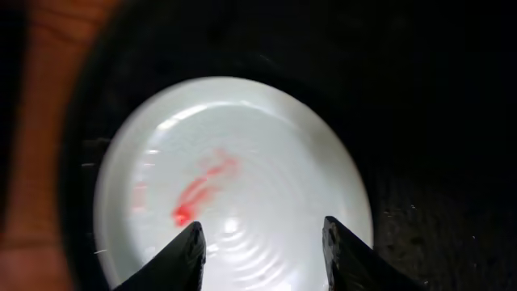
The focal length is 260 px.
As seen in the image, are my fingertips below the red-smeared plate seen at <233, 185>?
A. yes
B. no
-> A
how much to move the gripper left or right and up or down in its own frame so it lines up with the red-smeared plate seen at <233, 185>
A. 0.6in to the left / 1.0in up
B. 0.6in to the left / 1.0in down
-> B
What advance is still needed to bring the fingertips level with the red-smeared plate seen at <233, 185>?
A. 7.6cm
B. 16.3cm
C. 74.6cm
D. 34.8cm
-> A
